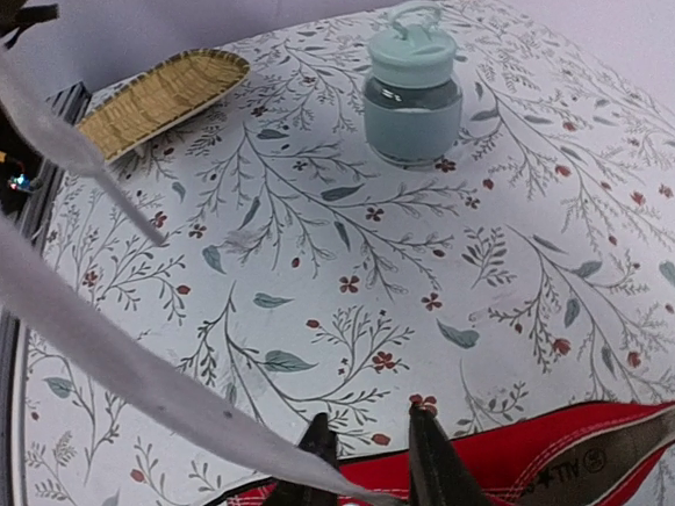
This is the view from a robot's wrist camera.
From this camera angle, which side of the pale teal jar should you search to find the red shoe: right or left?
Right.
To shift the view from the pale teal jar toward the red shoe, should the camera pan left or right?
Right.
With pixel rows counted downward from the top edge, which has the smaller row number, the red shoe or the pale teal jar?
The pale teal jar.
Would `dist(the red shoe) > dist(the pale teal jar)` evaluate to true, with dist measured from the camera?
No.
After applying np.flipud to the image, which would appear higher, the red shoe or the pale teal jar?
The red shoe.
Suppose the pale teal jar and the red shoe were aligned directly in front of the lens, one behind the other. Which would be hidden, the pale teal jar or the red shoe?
The pale teal jar.
